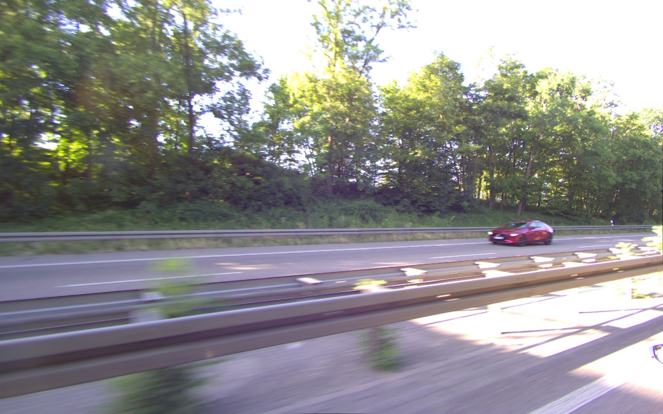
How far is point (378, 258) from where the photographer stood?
12.2 m

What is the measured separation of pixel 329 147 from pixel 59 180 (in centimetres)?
1510

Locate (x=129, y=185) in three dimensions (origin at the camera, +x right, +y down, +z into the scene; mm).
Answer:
(-11793, -1331, 19632)

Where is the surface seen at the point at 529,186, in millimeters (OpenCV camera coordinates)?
(19496, -2228, 33983)

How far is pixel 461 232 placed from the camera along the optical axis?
78.4ft

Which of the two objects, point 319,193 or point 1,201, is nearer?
point 1,201

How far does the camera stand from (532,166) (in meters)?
38.5

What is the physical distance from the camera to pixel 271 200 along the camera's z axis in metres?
21.5

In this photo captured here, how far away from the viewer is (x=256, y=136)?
67.3ft

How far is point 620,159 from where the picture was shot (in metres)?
39.3

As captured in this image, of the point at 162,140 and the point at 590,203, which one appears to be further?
the point at 590,203

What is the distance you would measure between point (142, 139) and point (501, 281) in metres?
19.0

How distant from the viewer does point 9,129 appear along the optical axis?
1422 cm

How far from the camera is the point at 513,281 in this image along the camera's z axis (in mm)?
4181

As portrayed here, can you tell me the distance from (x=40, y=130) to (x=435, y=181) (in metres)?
26.4

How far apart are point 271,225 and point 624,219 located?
163 feet

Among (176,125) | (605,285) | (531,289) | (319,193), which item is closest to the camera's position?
(531,289)

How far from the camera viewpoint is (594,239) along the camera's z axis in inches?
900

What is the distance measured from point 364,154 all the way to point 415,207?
674 centimetres

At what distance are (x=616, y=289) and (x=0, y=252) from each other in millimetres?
17696

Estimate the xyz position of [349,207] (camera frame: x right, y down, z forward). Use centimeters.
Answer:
(108, -12, 2389)

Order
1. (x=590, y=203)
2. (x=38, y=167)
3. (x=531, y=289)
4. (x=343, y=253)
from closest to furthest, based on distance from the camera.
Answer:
(x=531, y=289), (x=343, y=253), (x=38, y=167), (x=590, y=203)
